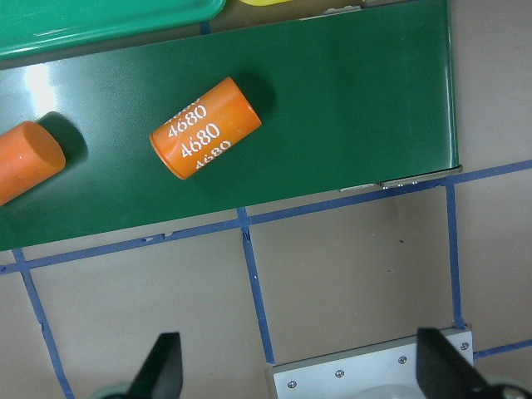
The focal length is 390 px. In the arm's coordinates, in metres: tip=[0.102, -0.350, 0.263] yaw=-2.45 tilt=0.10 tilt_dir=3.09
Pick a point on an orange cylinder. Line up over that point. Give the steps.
Orange cylinder: pixel (220, 118)
Going straight down, the gripper lands at: (260, 209)
Offset right in the picture: about -0.034 m
Offset up in the picture: about 0.096 m
Picture right, in the arm's axes = (cos(yaw), sin(yaw)) = (cos(-2.45), sin(-2.45)) = (-0.770, -0.638)
Picture up, in the arm's axes = (-sin(yaw), cos(yaw)) = (0.638, -0.770)
Move = offset right * picture right + offset up * picture up = -0.034 * (-0.770, -0.638) + 0.096 * (0.638, -0.770) = (0.087, -0.052) m
Target = tip + move = (0.102, -0.350) + (0.087, -0.052) = (0.189, -0.402) m
Length of the move = sqrt(0.087^2 + (-0.052)^2) = 0.101 m
Lined up to begin with (within 0.02 m)? 0.101 >= 0.02, so no
